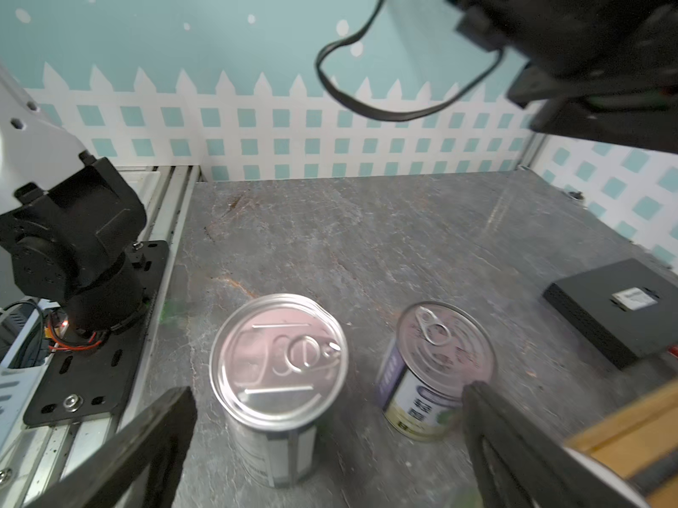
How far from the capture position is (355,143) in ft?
1.879

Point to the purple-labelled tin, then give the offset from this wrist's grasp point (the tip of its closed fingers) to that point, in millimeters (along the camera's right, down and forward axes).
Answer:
[433,373], offset (70, 30, 109)

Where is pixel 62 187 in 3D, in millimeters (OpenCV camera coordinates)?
(-197, -44, 192)

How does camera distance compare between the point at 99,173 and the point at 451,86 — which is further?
the point at 451,86

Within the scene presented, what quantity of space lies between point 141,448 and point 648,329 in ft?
1.543

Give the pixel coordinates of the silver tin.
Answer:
(279, 365)

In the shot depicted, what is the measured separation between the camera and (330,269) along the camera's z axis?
37.5 centimetres

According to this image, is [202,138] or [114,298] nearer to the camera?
[114,298]

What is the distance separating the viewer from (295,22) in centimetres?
42.3

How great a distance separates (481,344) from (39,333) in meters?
0.419

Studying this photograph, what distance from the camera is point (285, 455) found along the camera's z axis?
0.160m

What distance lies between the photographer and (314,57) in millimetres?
458

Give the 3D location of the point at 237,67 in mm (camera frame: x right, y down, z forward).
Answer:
(-163, -279, 442)

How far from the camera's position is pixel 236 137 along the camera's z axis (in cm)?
51.0

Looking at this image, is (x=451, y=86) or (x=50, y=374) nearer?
(x=50, y=374)

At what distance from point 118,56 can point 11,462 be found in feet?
1.542

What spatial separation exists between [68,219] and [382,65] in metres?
0.493

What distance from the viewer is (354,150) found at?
583 millimetres

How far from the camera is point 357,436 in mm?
245
